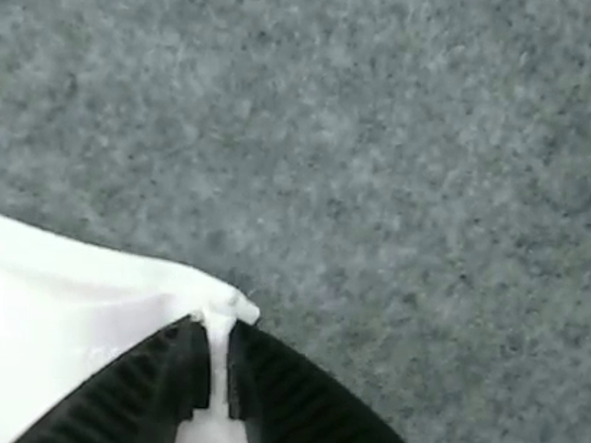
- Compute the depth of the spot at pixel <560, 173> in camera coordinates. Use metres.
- 0.137 metres
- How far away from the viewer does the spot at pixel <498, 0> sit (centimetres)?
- 13.0 centimetres
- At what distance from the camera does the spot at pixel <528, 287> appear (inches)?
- 5.4 inches
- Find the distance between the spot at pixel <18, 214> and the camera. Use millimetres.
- 115 millimetres
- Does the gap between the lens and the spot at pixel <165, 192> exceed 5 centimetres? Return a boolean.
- true
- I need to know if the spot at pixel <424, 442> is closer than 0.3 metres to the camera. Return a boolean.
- true
